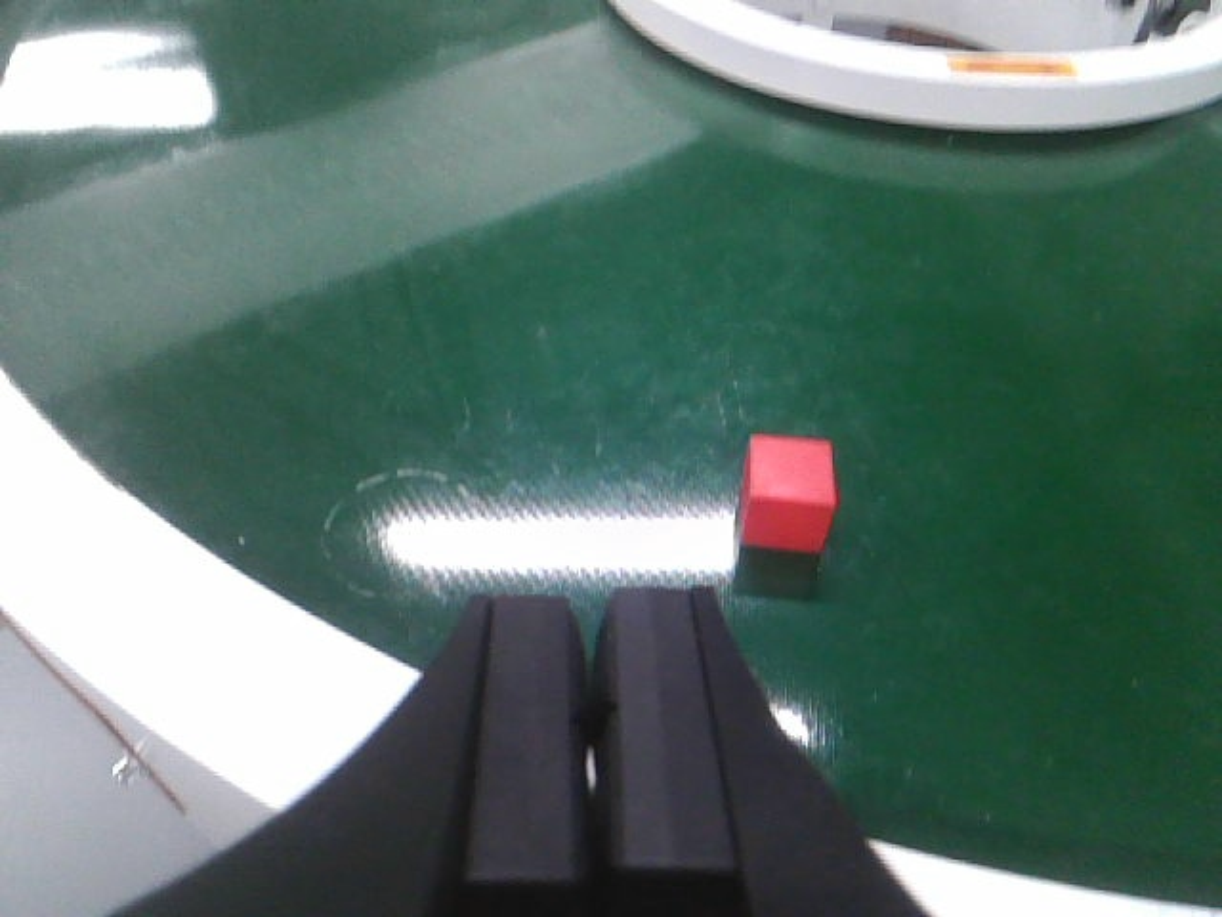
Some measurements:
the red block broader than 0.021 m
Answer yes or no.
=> Yes.
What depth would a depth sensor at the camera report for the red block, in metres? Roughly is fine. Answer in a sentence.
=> The depth is 0.38 m.
